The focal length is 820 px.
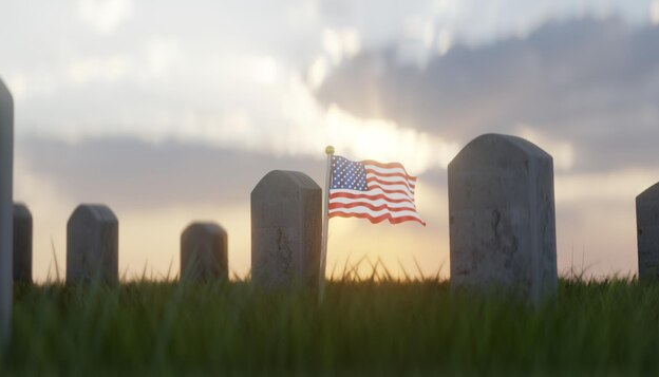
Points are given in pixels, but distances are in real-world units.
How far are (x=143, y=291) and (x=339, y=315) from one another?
1930mm

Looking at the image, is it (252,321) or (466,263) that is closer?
(252,321)

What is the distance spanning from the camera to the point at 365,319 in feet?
17.6

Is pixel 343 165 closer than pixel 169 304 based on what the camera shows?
No

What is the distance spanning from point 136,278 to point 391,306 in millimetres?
3922

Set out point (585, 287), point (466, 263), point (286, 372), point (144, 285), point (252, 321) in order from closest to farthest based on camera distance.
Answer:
point (286, 372) < point (252, 321) < point (144, 285) < point (466, 263) < point (585, 287)

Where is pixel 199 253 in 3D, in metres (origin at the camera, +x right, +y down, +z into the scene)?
(-1.91, 0.96, 12.09)

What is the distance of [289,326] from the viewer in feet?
17.2

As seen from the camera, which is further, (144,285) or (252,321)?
(144,285)

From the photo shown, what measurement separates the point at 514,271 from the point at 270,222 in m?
3.56

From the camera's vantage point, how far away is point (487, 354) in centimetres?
503

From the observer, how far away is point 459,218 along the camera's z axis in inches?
309

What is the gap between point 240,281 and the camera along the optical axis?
6.24 m

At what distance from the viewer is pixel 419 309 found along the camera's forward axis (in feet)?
19.5

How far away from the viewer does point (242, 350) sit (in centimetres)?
477

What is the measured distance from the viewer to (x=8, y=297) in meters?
4.83

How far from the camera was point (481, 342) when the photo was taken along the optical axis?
502cm

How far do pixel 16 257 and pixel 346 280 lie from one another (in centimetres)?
744

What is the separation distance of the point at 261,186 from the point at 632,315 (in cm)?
510

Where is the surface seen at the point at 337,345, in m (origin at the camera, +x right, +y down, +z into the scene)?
(0.05, 0.94, 4.94)

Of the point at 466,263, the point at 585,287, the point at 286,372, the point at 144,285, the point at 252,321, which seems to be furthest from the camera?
the point at 585,287

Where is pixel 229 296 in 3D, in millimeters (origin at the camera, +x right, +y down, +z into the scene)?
(-769, 830, 6348)

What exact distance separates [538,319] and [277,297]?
222 cm
